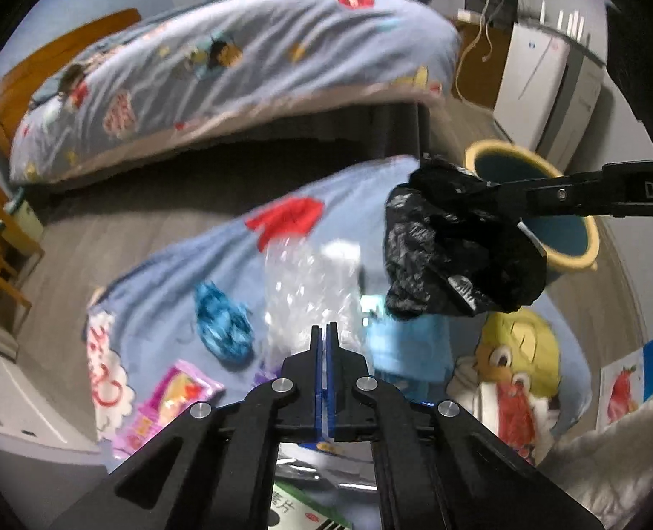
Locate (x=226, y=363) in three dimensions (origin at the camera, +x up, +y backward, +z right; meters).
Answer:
(-0.089, -0.214, -0.091)

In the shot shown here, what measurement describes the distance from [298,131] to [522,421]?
0.620 m

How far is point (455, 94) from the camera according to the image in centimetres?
110.7

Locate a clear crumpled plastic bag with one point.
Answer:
(308,285)

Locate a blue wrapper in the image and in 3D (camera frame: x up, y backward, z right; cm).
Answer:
(222, 324), at (-5.0, -20.4, -8.7)

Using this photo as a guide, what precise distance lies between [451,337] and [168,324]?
0.280 m

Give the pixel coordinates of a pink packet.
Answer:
[172,399]

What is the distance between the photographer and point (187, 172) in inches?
29.54

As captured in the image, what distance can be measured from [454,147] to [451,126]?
192 mm

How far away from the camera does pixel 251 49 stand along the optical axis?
0.376m

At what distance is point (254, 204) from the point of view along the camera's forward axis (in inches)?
25.46

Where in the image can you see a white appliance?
(537, 84)

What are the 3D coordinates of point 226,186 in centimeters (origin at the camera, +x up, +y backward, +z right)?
(22.6, -69.3, -28.7)

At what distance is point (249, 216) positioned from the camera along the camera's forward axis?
0.959 feet

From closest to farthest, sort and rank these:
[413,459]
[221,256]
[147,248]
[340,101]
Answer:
1. [413,459]
2. [221,256]
3. [340,101]
4. [147,248]

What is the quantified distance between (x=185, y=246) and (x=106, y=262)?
0.576 m

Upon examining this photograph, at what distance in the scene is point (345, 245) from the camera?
0.245 m

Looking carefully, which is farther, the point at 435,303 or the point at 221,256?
the point at 221,256

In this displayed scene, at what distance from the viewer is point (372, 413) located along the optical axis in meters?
0.067

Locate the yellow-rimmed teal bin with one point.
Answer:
[576, 259]

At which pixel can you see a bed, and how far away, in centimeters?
(239, 72), 40.6 centimeters

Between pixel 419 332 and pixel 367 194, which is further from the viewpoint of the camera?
pixel 367 194

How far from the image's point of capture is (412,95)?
32.0cm
